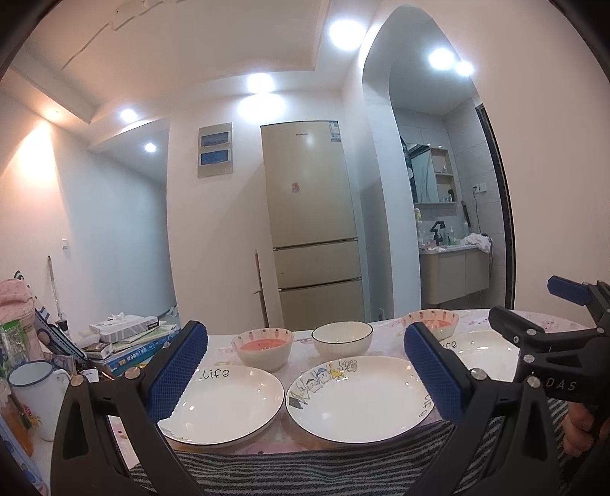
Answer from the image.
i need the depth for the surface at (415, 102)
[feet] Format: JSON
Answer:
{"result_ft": 6.0}
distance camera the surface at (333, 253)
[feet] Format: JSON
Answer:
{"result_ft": 4.6}
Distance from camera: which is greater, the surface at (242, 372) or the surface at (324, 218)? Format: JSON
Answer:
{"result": "surface at (324, 218)"}
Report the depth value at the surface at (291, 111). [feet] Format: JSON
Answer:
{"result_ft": 6.0}
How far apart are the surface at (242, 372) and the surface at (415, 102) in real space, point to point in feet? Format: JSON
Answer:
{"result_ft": 8.6}
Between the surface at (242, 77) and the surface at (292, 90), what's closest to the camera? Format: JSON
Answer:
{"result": "surface at (242, 77)"}
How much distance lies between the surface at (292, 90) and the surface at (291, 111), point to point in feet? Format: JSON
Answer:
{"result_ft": 0.9}
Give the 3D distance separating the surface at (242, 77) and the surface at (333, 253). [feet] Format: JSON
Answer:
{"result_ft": 5.5}
